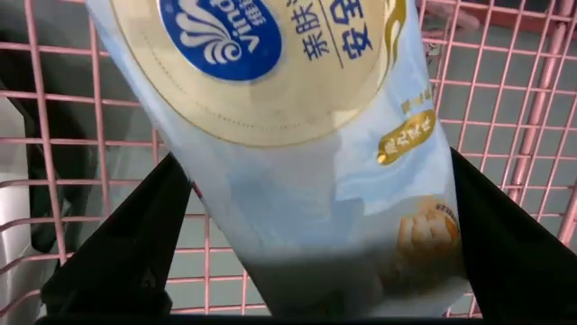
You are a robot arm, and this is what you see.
Need the camera-distance difference: the spot at 59,79 minus the spot at 24,127. Round it. -> 16 cm
Roughly how far is the spot at 59,79 from the spot at 24,127 in the actual scene? Round it. -> 22 cm
Distance of the spot at 28,161 from camera < 30 cm? -> no
So how far away from us is the spot at 42,202 in this picture? Round it. -> 57 cm
